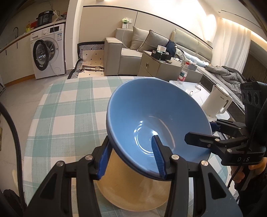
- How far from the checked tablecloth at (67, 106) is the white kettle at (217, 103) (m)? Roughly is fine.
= 0.86
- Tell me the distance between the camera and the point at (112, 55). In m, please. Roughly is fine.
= 1.18
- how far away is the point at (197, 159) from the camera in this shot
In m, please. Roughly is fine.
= 0.11
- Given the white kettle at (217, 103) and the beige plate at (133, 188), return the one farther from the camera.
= white kettle
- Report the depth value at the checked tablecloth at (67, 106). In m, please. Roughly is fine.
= 0.32
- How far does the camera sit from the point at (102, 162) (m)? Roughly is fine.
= 0.07
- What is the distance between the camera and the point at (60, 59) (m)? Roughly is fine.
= 1.09
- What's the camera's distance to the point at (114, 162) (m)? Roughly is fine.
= 0.20
